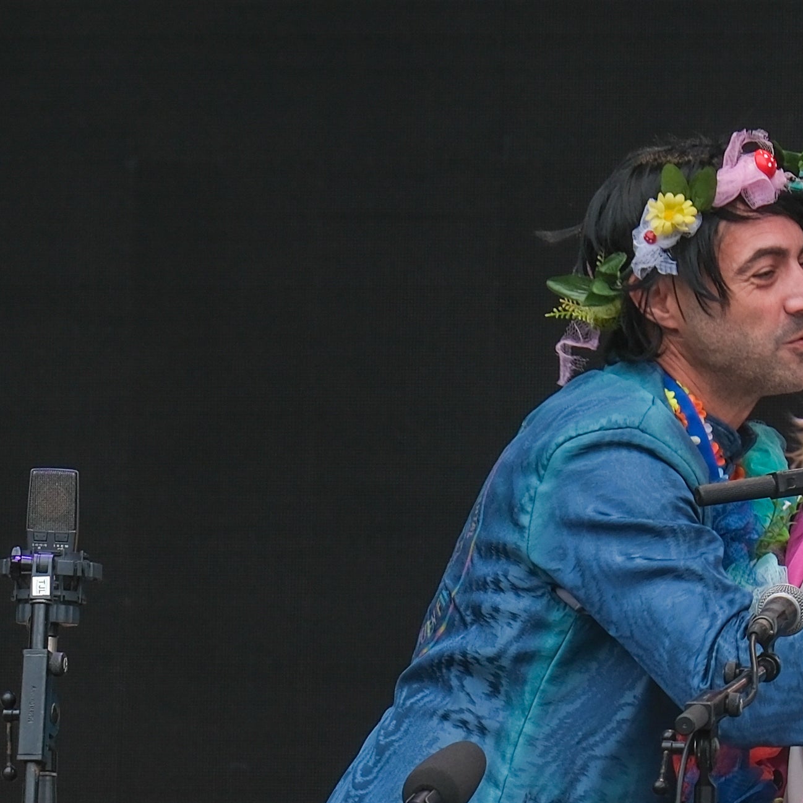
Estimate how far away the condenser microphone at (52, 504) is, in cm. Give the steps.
Opposite edges: (54, 468), (51, 550)
True span across the view ~ 9.5 cm
Span in the image = sqrt((54 - 51)**2 + (550 - 468)**2) = 82 px
Focal length ~ 15590 px
Distance from the camera = focal length * true span / span in the image = 15590 * 9.5 / 82 = 1806.2 cm
